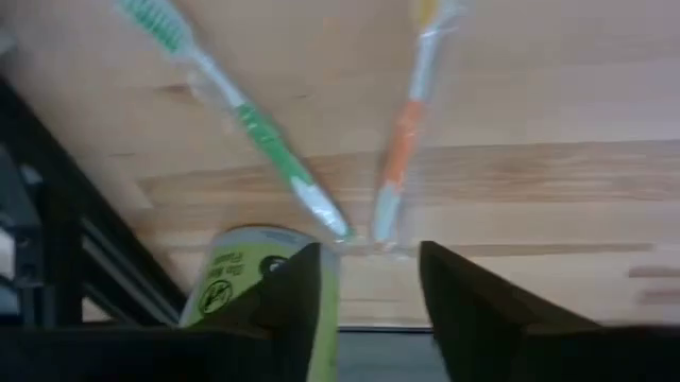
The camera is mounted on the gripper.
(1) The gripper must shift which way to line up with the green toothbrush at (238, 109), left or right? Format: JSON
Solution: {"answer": "left"}
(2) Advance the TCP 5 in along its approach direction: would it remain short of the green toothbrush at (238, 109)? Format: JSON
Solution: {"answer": false}
